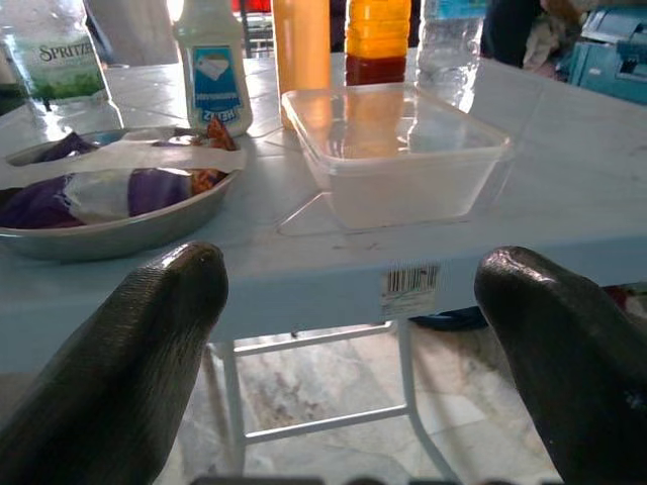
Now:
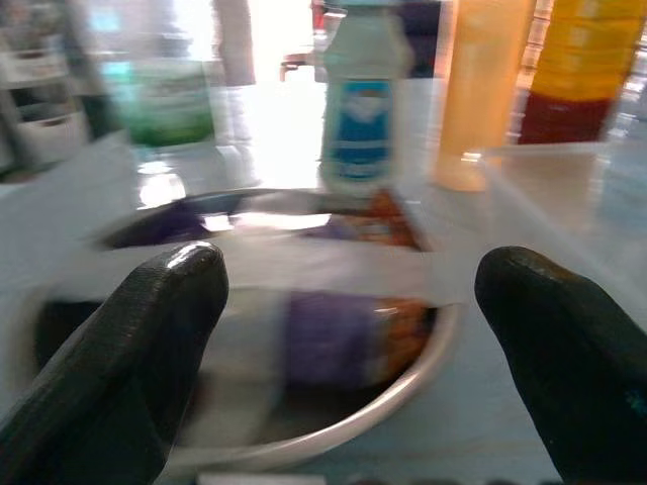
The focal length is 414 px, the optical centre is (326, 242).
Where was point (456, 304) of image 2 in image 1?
[237, 170]
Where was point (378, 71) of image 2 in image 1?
[218, 40]
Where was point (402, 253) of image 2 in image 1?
[214, 150]
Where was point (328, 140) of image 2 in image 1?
[189, 94]
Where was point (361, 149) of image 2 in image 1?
[215, 99]
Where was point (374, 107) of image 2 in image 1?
[220, 67]
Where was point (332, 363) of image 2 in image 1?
[155, 200]
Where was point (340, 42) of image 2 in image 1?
[186, 19]
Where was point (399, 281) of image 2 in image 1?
[205, 162]
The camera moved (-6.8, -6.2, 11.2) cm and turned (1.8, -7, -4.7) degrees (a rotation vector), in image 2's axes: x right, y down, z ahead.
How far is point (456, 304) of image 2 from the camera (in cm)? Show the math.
Same point in image 1: (237, 170)
Lens distortion: small
With the camera's turn undone = (237, 170) rotated by (-1.8, 7, 4.7) degrees = (295, 180)
Parallax in x = 295 - 456 = -161 px
Pixels from centre = 295 - 326 = -31 px
Depth = (focal length · move right - pixels from centre · move ahead) / parallax = (414 · (-6.8) - (-31) · 11.2) / (-161) = (-2815.2 - (-347.2)) / (-161) = -2468 / (-161) = 15.3 cm
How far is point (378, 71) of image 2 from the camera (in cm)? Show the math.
Same point in image 1: (218, 40)
Lens distortion: small
With the camera's turn undone = (218, 40) rotated by (-1.8, 7, 4.7) degrees = (287, 54)
Parallax in x = 287 - 378 = -91 px
Pixels from centre = 287 - 326 = -39 px
Depth = (focal length · move right - pixels from centre · move ahead) / parallax = (414 · (-6.8) - (-39) · 11.2) / (-91) = (-2815.2 - (-436.8)) / (-91) = -2378.4 / (-91) = 26.1 cm
